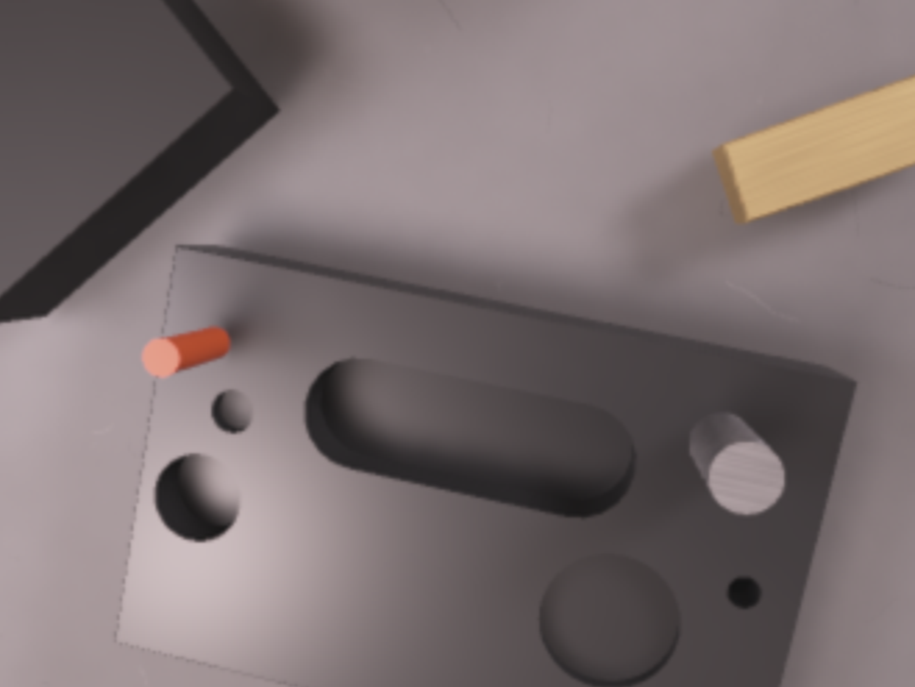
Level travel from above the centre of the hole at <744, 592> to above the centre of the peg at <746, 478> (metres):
0.04
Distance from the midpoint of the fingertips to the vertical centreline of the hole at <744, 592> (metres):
0.07
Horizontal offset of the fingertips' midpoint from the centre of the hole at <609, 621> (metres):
0.04
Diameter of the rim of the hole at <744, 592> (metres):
0.01
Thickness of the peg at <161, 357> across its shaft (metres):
0.01
